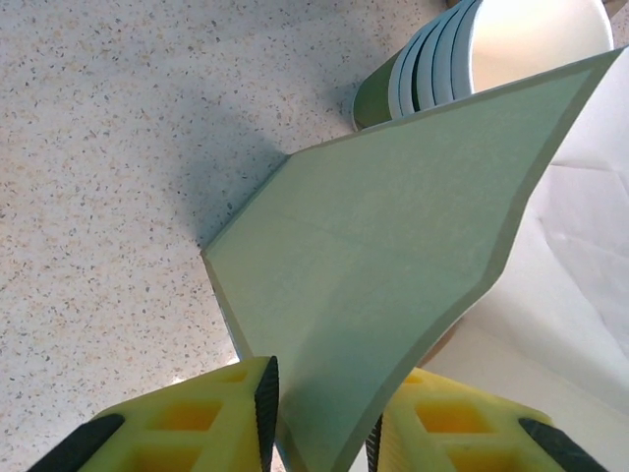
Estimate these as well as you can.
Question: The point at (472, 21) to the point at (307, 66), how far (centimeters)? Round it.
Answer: The distance is about 18 centimeters.

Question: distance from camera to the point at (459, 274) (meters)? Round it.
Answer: Roughly 0.08 meters from the viewpoint.

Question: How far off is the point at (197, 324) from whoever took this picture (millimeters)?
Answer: Estimated at 328 millimeters.

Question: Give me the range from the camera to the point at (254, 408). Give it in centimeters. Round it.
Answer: It's about 7 centimeters away.

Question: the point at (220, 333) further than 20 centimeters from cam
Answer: yep

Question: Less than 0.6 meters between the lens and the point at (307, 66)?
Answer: yep

